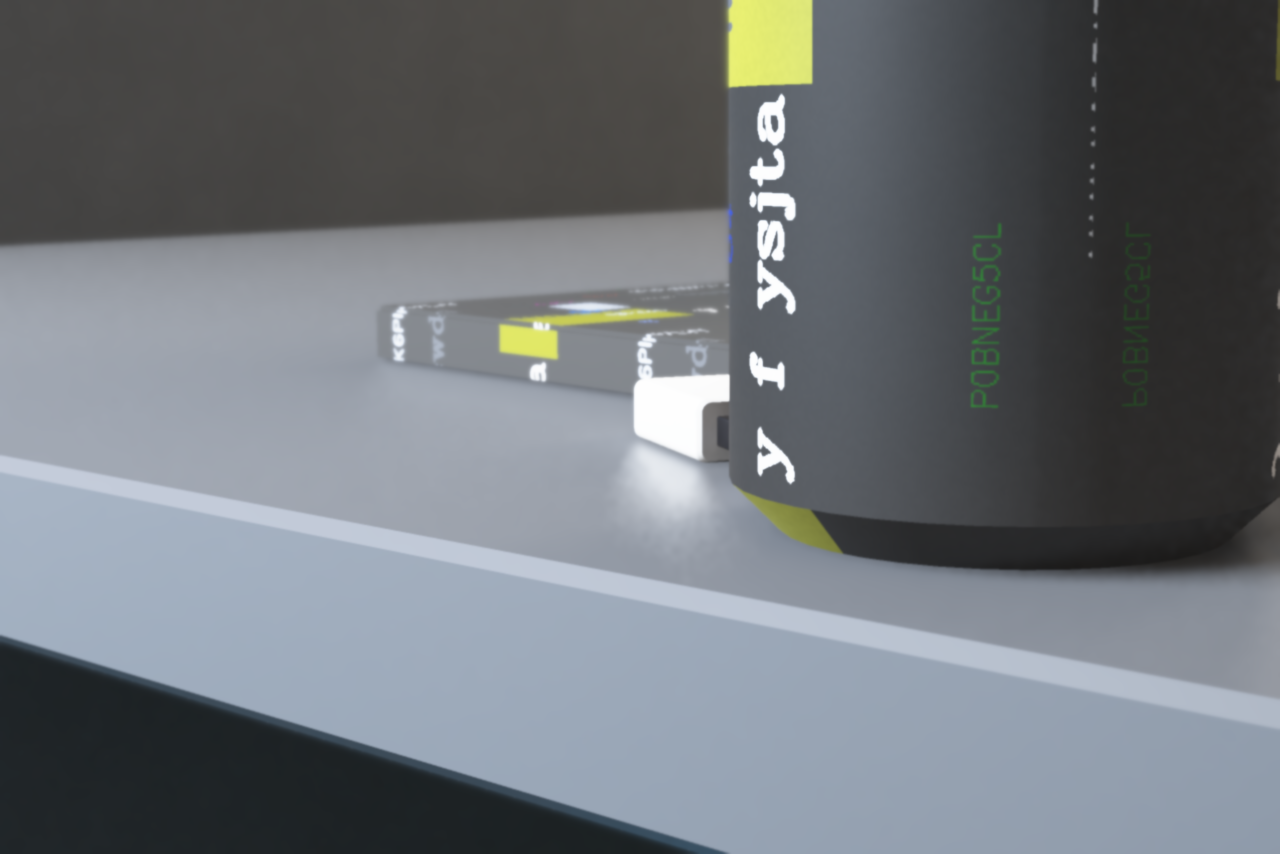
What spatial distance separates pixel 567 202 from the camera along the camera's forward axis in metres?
1.15

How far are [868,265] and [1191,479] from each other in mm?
42

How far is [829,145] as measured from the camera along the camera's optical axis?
237 millimetres

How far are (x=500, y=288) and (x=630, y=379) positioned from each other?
0.877 feet

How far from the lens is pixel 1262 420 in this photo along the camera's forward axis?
24.4 centimetres

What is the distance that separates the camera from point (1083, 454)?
9.13 inches

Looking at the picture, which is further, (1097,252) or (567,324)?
(567,324)

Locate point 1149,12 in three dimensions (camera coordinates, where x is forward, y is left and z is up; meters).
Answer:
(0.227, -0.053, 0.043)

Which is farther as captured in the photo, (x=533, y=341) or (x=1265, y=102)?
(x=533, y=341)

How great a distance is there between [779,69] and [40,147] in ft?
2.41

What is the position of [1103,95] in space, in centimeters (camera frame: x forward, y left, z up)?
(22.7, -4.9, 3.5)

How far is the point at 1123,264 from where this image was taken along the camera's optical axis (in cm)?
23.0

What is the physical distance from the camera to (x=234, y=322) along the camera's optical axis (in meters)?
0.55

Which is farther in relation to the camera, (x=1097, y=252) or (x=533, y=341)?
(x=533, y=341)

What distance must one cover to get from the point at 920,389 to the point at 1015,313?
0.043ft

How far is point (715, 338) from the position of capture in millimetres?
385

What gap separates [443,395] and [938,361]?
0.18 metres

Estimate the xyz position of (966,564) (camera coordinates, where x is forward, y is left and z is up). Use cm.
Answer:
(24.0, -3.6, -1.5)

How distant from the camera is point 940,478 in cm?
23.4

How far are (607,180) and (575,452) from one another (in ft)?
2.79

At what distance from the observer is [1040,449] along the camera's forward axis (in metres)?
0.23
